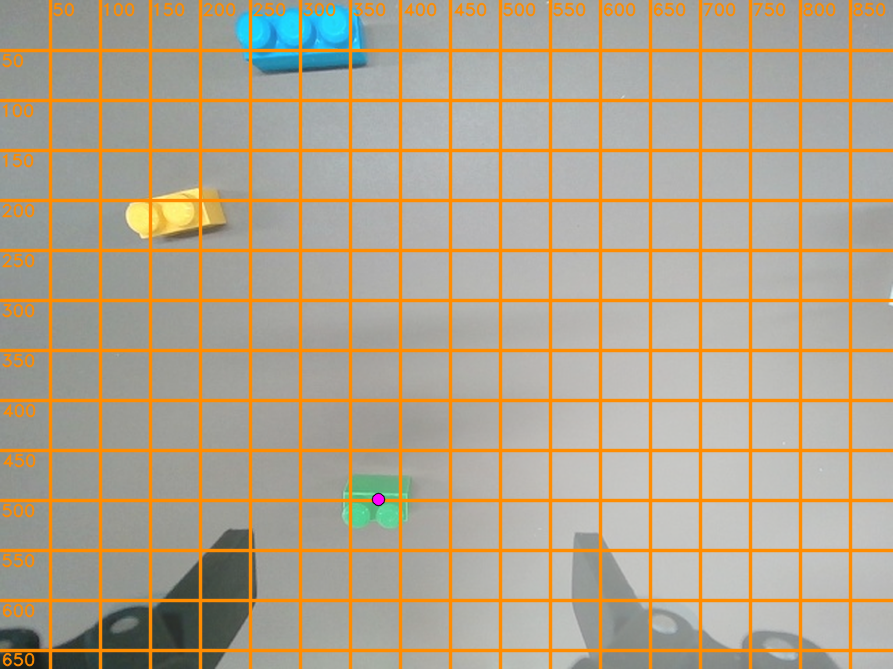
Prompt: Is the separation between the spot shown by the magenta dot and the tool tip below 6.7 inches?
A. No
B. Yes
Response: A.

